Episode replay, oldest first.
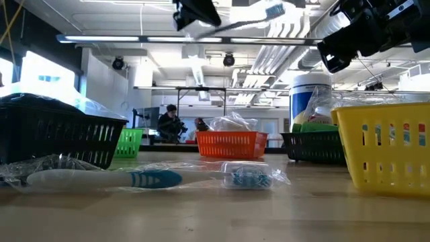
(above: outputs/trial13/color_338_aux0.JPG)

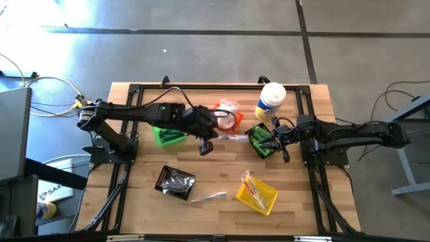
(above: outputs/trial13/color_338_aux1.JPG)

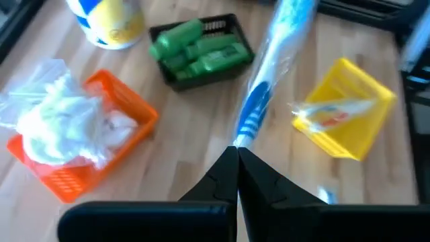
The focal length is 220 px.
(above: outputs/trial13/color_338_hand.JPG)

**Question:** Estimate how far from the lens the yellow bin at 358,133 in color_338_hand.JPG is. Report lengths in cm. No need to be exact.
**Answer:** about 36 cm

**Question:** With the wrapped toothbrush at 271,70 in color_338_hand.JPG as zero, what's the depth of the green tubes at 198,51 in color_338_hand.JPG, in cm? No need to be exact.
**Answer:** about 22 cm

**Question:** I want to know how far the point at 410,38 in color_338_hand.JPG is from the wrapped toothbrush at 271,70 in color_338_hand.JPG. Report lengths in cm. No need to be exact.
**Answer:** about 55 cm

